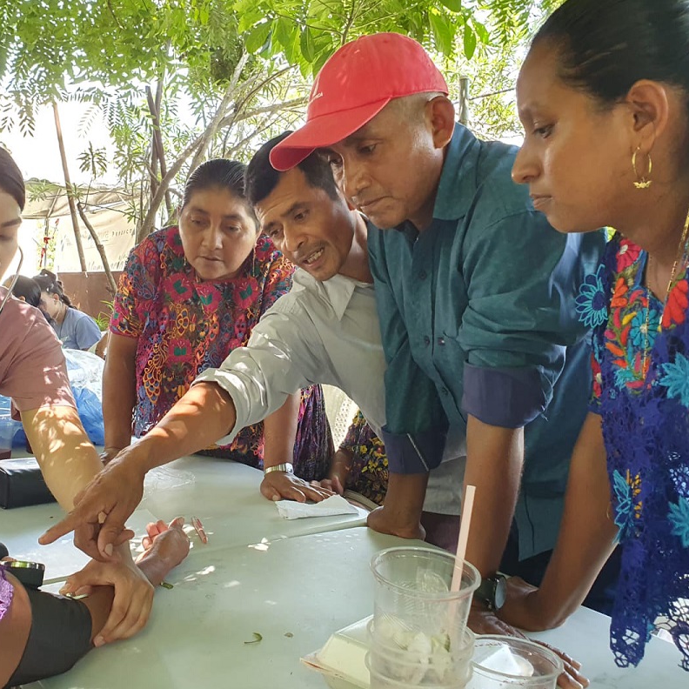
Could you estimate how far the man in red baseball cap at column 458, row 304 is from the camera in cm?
121.7
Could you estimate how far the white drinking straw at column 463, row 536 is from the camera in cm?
79.1
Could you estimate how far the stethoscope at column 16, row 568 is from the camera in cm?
95.3
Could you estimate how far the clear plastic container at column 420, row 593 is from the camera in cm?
75.3
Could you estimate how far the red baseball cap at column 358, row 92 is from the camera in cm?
116.9
